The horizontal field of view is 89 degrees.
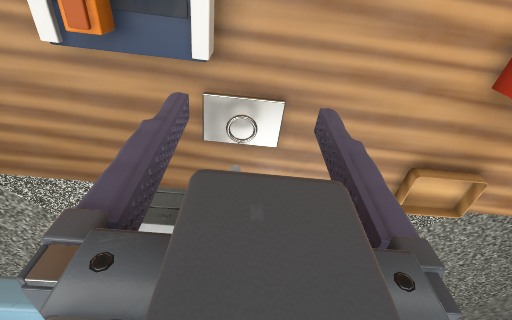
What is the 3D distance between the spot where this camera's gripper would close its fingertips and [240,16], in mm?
210

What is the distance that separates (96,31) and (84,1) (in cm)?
2.7

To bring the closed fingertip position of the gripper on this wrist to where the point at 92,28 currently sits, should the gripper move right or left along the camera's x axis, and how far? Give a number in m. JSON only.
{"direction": "left", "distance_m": 0.163}

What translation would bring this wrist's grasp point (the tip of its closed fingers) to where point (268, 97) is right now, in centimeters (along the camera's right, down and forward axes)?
(1.9, -6.1, 21.3)

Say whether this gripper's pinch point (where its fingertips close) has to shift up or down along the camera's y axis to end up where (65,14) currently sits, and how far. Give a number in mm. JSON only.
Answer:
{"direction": "up", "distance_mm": 109}

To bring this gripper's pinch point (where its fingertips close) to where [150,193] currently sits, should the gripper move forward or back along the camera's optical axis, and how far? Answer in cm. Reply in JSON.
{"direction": "back", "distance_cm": 6.1}

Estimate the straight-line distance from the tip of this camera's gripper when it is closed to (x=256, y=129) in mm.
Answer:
210

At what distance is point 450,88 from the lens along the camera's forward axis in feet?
1.221

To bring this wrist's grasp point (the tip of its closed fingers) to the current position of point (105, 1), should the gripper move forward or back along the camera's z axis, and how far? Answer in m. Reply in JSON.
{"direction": "forward", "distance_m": 0.102}

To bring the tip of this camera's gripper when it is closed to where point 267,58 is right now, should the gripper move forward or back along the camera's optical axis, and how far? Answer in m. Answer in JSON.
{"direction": "forward", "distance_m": 0.181}

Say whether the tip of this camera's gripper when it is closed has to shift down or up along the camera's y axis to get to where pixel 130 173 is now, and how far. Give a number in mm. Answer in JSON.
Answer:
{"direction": "down", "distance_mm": 35}

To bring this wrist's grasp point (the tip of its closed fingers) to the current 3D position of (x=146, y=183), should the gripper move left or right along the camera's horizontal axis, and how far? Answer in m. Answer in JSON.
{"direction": "left", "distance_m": 0.040}

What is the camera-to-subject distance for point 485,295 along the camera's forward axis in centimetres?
243.8

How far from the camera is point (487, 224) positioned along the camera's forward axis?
184.8 centimetres

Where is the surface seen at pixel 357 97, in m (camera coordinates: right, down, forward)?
(0.147, -0.091, 0.380)

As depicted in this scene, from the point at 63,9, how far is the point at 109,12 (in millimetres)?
41

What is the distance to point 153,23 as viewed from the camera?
29.1cm

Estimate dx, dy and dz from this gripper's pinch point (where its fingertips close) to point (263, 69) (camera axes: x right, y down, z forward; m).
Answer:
(0.011, -0.093, 0.190)

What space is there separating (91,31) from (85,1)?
0.087 feet

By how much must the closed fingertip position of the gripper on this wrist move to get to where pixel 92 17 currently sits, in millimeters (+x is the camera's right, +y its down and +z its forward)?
(-160, -110, 92)
